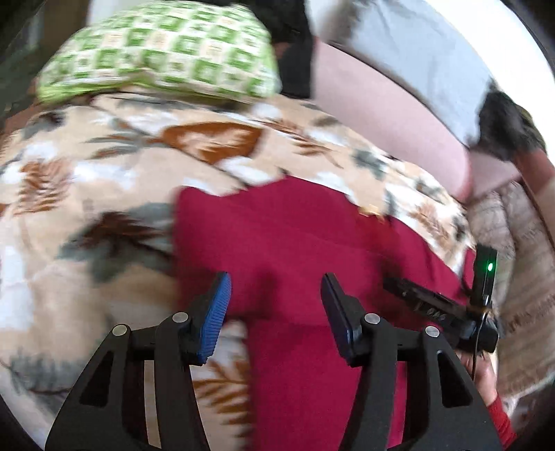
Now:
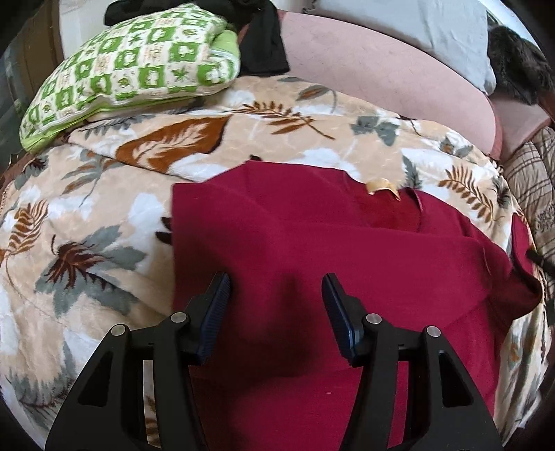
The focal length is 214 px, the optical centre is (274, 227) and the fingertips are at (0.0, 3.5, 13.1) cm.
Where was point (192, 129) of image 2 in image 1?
[234, 133]
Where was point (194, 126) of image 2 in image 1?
[234, 129]
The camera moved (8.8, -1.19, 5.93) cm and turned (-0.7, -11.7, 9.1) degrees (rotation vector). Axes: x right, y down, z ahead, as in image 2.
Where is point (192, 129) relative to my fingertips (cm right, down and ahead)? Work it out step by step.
Match in image 1: (234, 133)
Lens distortion: too large to triangulate
Estimated depth ~ 25.2 cm
Right of the camera ~ -11.0 cm
Down from the camera ~ -13.1 cm
From the fingertips = (right, down, depth) - fingertips = (-11.0, -13.1, 25.2) - (0.0, 3.5, 13.1) = (-11.0, -16.6, 12.1) cm
Between the fingers? no
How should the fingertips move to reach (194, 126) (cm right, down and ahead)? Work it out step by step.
Match in image 1: (234, 129)
Lens distortion: too large to triangulate
Estimated depth ~ 25.3 cm
Right of the camera ~ -10.9 cm
Down from the camera ~ -13.8 cm
From the fingertips = (right, down, depth) - fingertips = (-10.9, -13.8, 25.3) - (0.0, 3.5, 13.1) = (-10.9, -17.3, 12.2) cm
Between the fingers? no
